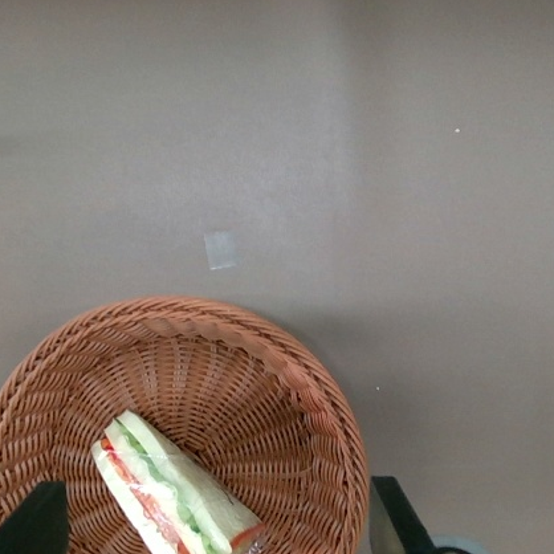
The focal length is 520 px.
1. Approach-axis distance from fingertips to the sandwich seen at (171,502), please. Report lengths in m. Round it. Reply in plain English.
0.17 meters along the approach axis.
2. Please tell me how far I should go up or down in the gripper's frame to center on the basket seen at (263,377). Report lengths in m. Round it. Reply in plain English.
The up/down offset of the basket seen at (263,377) from the tool axis, in the end effector's frame, is 0.06 meters down.
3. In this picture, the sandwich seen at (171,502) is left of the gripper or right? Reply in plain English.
Hmm, left.
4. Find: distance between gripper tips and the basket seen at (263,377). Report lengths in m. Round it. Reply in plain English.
The fingertips are 0.27 meters from the basket seen at (263,377).
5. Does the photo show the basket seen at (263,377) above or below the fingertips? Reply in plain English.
In the photo, the basket seen at (263,377) is above the fingertips.
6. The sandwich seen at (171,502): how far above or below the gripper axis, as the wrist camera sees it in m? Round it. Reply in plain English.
Around 0.12 meters down, I think.
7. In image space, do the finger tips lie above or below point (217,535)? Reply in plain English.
In the photo, the finger tips are above point (217,535).
